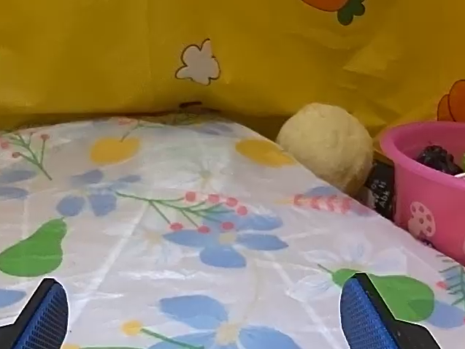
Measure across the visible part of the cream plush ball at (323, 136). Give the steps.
Real size ≈ 13.2 cm
Edge pixels: (293, 114), (369, 171)
Size in pixels = √((369 − 293)² + (171 − 114)²) = 95 px
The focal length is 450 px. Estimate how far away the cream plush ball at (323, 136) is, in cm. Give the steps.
Depth = focal length × real size ÷ size in pixels = 450 × 13.2 ÷ 95 = 62.5 cm
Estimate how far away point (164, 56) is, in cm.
53.3
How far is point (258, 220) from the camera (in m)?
0.412
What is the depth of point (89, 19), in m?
0.493
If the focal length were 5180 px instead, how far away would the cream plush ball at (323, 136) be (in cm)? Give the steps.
Depth = focal length × real size ÷ size in pixels = 5180 × 13.2 ÷ 95 = 719.7 cm
